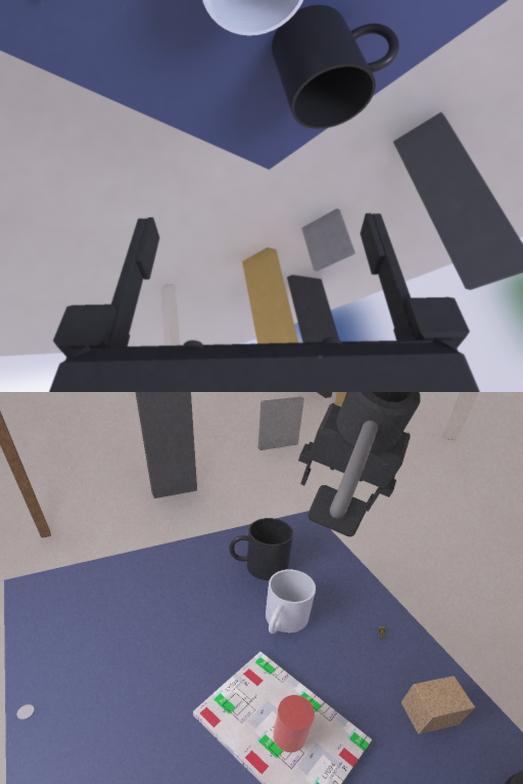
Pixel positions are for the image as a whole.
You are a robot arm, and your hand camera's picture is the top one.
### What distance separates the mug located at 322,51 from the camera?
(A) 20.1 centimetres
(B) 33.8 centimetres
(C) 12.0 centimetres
B

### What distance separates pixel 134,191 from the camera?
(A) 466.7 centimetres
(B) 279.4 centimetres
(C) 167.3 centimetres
C

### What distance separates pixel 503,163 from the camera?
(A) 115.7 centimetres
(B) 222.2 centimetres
B

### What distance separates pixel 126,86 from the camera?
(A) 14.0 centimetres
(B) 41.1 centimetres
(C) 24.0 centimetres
B

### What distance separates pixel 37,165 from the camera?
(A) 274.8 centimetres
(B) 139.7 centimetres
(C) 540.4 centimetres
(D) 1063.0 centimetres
B

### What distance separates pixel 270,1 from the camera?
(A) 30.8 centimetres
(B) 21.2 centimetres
A

